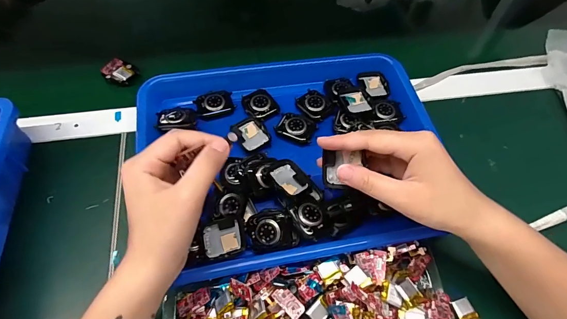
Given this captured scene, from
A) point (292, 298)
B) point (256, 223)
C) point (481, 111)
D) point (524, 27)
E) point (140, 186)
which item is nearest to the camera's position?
point (140, 186)

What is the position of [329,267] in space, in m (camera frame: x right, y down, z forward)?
(0.043, 0.101, 0.309)

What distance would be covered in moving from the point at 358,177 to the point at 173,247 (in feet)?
0.494

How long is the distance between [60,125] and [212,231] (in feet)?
0.847

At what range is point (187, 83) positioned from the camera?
1.349 feet

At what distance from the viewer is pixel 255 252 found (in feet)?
1.052

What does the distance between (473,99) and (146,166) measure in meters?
0.417

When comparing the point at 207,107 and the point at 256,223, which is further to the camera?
the point at 207,107

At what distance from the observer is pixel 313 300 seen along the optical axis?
28.6 cm

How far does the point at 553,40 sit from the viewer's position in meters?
0.478

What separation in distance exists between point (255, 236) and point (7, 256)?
253 millimetres

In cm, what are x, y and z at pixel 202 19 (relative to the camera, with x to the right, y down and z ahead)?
(-31.0, -53.3, 126.7)

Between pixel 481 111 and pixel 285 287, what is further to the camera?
pixel 481 111

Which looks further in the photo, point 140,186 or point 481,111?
point 481,111

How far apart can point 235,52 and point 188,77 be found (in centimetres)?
96.0

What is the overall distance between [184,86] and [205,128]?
0.223ft

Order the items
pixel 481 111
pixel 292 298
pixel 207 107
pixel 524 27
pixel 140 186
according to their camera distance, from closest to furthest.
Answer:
pixel 140 186 → pixel 292 298 → pixel 207 107 → pixel 481 111 → pixel 524 27

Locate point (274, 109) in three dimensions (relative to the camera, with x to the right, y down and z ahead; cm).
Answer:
(-1.2, -6.1, 40.5)

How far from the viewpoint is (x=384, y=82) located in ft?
1.428

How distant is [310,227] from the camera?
1.017 feet

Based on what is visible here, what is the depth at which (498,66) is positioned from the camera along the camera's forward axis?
0.484 metres

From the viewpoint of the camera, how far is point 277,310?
0.281 meters

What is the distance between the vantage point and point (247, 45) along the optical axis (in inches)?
50.14
